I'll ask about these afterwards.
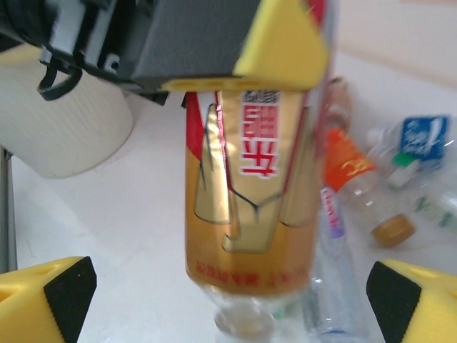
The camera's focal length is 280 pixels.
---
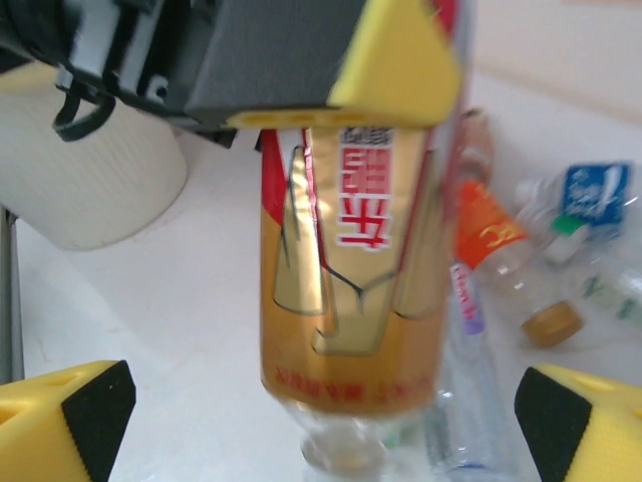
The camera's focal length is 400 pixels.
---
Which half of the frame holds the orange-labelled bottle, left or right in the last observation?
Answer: Right
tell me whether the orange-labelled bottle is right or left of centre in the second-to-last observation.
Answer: Right
